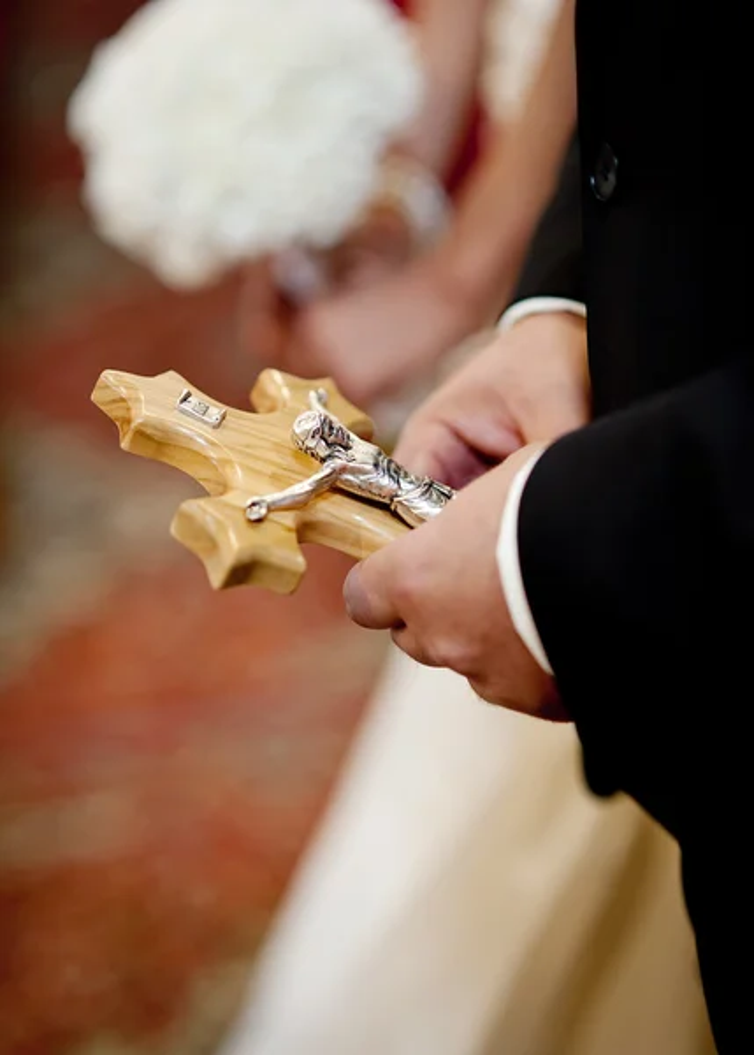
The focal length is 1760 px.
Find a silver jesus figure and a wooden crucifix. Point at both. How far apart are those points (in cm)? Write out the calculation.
Silver jesus figure: at (352, 473), depth ~ 81.5 cm
Wooden crucifix: at (268, 472), depth ~ 81.0 cm
Gap across the image ~ 3.9 cm
Depth gap = 81.5 - 81.0 = 0.5 cm
Total distance = sqrt(gap across the image**2 + depth gap**2) = sqrt(3.9**2 + 0.5**2) = 3.9 cm
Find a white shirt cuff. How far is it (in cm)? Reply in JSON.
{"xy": [514, 568], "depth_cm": 73.8}
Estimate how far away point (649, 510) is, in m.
0.712
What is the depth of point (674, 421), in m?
0.711
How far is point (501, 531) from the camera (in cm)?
74.4
